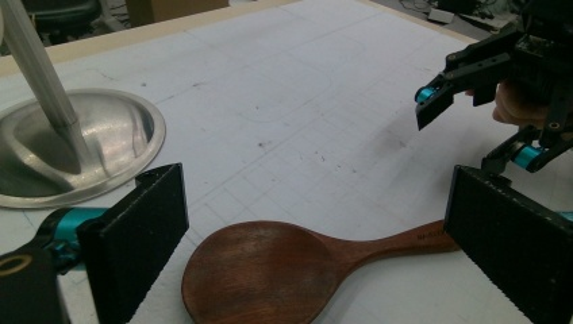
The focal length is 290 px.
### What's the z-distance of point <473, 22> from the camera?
266.9 cm.

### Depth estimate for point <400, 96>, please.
37.1 cm.

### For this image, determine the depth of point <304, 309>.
16.5 cm.

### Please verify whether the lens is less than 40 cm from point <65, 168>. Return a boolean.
True

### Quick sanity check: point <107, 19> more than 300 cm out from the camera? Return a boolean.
False

